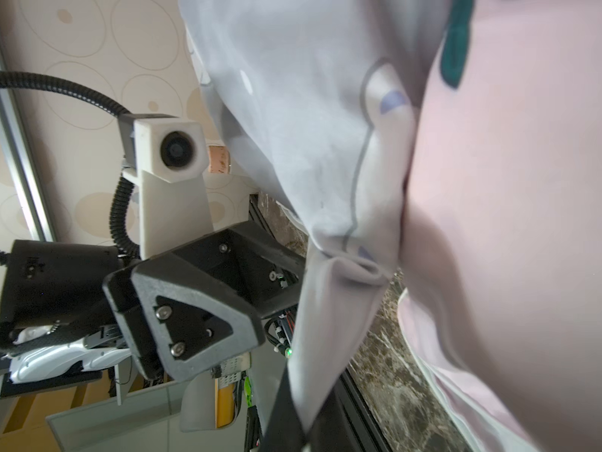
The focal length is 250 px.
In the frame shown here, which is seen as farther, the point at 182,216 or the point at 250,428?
the point at 250,428

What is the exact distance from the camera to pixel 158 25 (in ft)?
1.384

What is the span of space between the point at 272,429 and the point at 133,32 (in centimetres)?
55.7

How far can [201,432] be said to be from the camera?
3.599ft

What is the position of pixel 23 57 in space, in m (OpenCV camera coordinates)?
(-0.418, -0.236, 0.388)

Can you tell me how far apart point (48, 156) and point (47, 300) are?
0.417m

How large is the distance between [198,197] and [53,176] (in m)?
0.474

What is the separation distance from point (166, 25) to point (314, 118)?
49.9 cm

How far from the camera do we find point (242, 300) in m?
0.124

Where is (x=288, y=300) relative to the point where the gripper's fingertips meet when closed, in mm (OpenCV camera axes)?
(-11, -5, 69)

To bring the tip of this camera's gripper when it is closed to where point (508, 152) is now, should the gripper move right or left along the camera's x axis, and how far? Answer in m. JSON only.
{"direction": "right", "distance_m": 0.037}

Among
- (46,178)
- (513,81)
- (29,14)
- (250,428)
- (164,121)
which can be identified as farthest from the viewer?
(250,428)

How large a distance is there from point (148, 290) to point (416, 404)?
20.9 cm

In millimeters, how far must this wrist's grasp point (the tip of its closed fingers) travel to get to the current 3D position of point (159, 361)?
113

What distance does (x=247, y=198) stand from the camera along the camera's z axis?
63.3 cm

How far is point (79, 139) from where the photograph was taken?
17.81 inches

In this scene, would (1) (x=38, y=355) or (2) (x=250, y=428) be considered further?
(2) (x=250, y=428)

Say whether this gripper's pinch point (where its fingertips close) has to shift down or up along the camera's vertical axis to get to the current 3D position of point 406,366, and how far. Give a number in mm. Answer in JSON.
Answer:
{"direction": "down", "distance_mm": 57}

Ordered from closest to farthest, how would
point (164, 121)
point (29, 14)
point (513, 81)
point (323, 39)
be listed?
1. point (513, 81)
2. point (323, 39)
3. point (164, 121)
4. point (29, 14)

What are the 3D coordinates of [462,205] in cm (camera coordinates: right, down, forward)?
(3.8, -0.4, 5.8)

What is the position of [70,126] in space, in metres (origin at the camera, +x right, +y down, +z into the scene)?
(-0.395, -0.159, 0.440)

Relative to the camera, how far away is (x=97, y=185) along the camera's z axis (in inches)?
19.46

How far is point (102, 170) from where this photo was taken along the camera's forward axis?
1.594 feet

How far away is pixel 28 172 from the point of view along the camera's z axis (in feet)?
1.427

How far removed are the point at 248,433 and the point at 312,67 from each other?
870 millimetres

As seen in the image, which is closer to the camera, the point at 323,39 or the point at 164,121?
the point at 323,39

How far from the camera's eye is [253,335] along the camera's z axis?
114 mm
